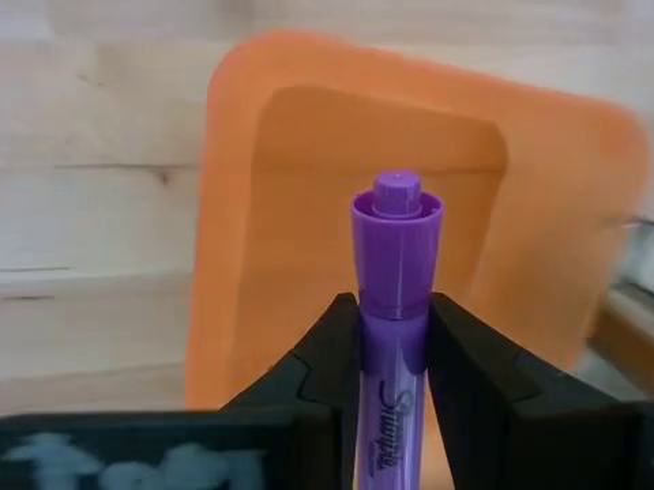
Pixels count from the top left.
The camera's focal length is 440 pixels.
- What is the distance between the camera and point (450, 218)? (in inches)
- ~7.7 inches
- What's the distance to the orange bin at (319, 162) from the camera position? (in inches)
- ~7.2 inches
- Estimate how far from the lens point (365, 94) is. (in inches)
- ~6.9 inches
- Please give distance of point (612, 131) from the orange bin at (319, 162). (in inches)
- ~5.1 inches
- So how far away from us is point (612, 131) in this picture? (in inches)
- ~7.3 inches
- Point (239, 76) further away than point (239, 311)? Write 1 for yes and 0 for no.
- 0
